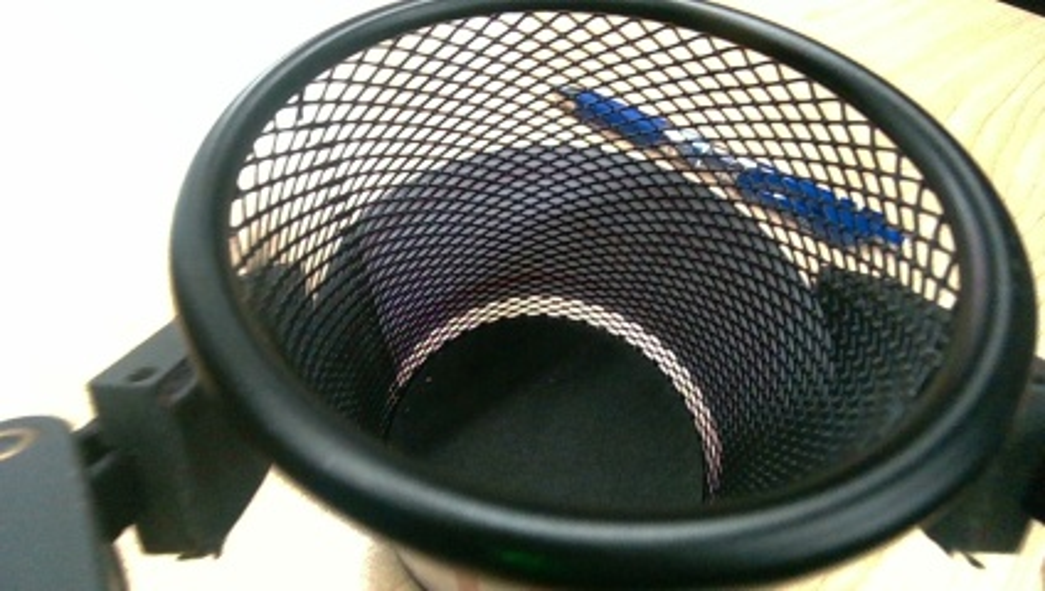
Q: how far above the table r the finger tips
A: 4.2 cm
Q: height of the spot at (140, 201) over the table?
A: 0.0 cm
